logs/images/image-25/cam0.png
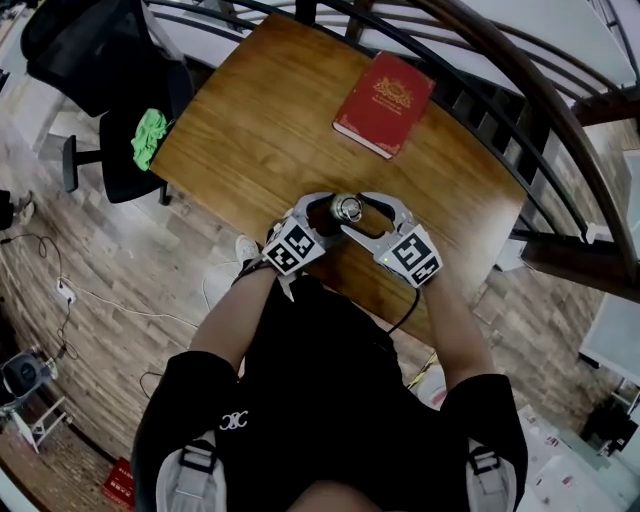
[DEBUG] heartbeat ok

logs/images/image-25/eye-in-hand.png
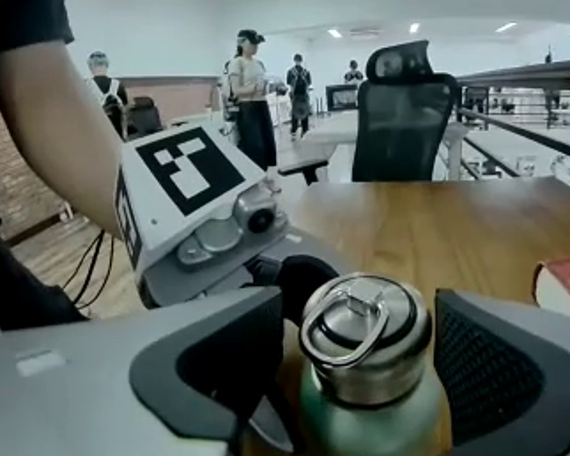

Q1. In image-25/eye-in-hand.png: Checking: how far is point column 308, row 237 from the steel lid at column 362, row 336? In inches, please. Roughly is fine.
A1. 4 inches

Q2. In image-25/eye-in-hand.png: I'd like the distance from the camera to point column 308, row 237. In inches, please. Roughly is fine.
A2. 8 inches

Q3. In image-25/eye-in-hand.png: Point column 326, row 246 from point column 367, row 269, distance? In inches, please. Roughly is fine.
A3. 6 inches

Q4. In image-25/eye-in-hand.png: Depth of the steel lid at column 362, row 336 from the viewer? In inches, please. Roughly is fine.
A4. 4 inches

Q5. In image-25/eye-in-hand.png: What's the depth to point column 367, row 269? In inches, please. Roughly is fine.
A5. 13 inches

